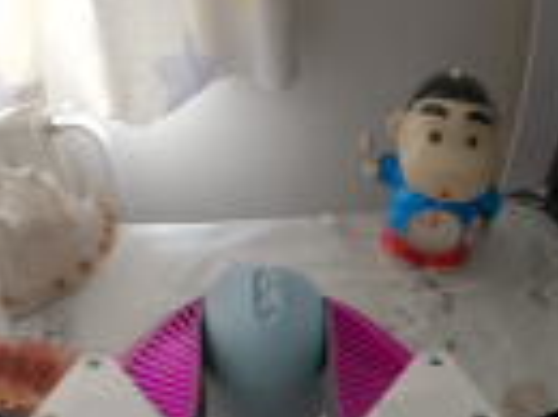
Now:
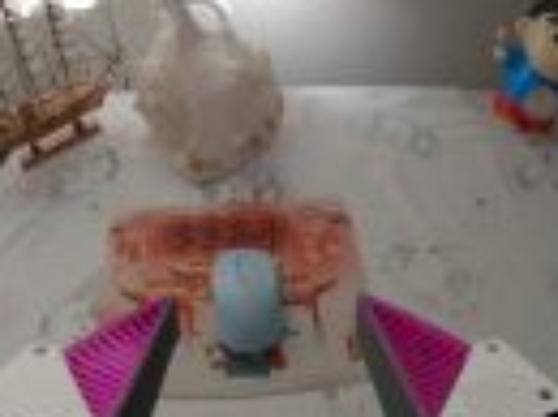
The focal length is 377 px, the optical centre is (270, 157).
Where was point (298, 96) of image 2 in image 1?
[131, 235]
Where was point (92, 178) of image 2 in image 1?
out of view
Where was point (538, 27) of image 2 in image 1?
[412, 124]
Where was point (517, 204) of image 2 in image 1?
hidden
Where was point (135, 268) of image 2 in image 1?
out of view
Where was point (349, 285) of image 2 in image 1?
out of view
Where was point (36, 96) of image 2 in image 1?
out of view
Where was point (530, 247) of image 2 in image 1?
out of view
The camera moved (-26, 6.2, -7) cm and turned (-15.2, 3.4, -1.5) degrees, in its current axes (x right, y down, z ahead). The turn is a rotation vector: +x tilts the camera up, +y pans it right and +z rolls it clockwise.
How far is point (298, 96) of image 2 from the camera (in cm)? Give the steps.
In image 1: (131, 235)
Lens distortion: too large to triangulate
Depth by eye ≈ 55.3 cm
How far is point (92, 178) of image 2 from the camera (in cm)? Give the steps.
In image 1: out of view, so can't triangulate
Depth by eye ≈ 42.7 cm
